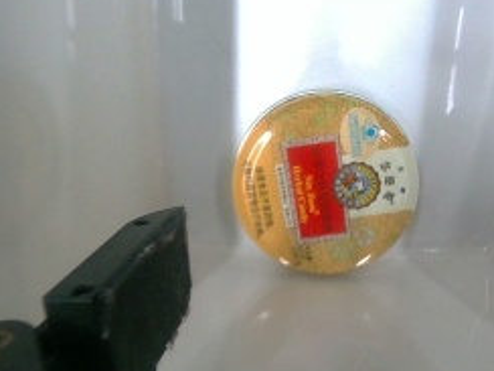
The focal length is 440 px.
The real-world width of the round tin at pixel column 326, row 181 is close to 6.8cm.
